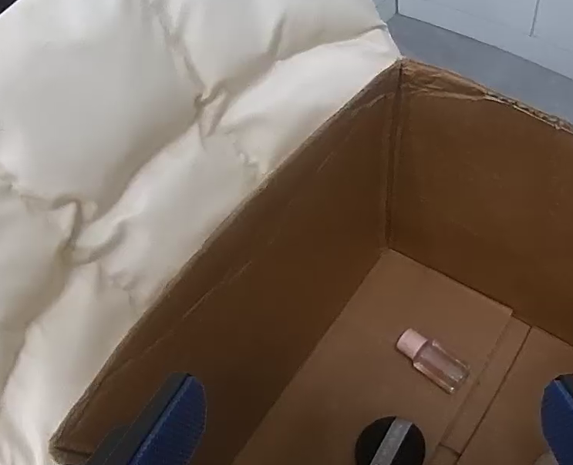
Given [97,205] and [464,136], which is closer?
[464,136]

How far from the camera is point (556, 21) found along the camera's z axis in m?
0.969

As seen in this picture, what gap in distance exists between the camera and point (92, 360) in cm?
31.5

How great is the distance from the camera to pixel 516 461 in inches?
12.22

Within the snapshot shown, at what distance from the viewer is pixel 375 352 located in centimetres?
38.3

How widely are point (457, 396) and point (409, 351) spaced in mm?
55

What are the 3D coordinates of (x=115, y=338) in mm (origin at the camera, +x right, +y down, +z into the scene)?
(-134, 78, 342)

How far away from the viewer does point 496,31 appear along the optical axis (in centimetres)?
113.2

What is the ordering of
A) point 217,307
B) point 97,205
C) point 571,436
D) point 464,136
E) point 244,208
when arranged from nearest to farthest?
point 571,436, point 244,208, point 217,307, point 464,136, point 97,205

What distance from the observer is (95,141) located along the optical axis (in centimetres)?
32.0

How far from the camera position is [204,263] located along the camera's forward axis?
0.212 m

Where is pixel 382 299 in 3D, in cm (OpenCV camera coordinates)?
(8.3, 5.9, 40.6)

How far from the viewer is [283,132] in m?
0.410

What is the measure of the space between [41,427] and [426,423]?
288mm

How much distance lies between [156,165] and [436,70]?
0.229 m

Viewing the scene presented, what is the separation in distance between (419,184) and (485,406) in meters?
0.188

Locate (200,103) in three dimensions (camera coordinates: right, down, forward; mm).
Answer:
(-74, -108, 386)

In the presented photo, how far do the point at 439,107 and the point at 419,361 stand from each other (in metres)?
0.199

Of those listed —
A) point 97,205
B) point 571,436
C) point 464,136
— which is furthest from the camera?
point 97,205

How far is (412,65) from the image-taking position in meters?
0.255

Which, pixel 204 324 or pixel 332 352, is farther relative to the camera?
pixel 332 352

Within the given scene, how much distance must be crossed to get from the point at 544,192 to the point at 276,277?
0.557ft
